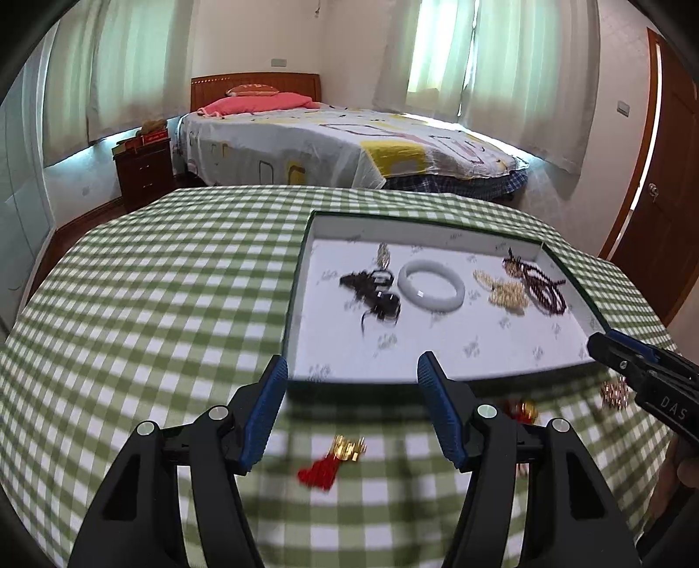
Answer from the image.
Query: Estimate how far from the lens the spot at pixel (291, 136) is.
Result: Looks like 0.643 m.
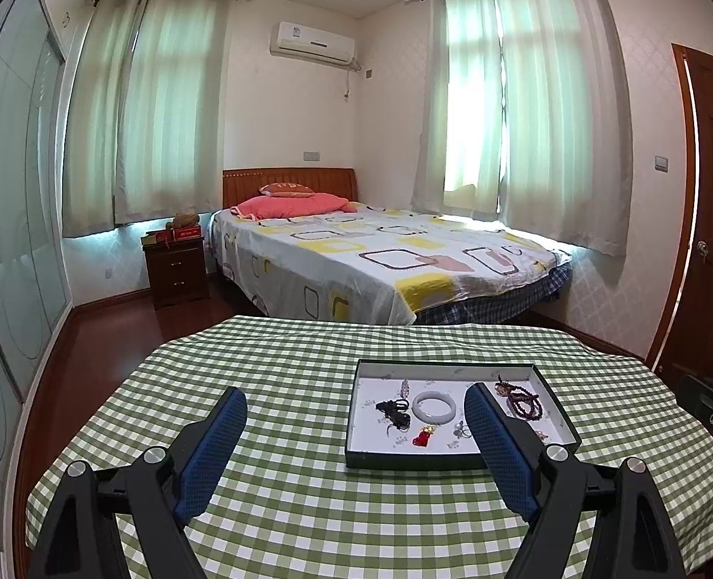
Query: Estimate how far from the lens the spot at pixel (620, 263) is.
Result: Looks like 1.331 m.
